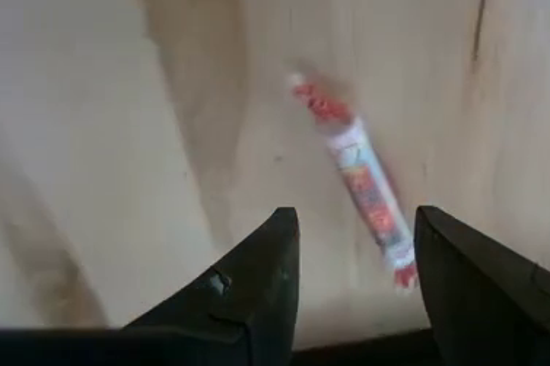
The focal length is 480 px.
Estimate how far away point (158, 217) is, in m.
0.14
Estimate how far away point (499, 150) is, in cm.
14.9
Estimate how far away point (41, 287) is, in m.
0.15
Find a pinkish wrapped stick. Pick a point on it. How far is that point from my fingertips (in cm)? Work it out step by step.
Where the fingertips would meet: pixel (369, 232), depth: about 10.9 cm
Pinkish wrapped stick: pixel (362, 178), depth: about 14.6 cm
Forward = object depth - fingertip depth = 14.6 - 10.9 = 3.7 cm
Right of the fingertips: about 0.1 cm
Down from the fingertips: about -1.0 cm
Straight-line distance = sqrt(forward^2 + right^2 + down^2) = sqrt(3.7^2 + 0.1^2 + (-1.0)^2) = 3.8 cm
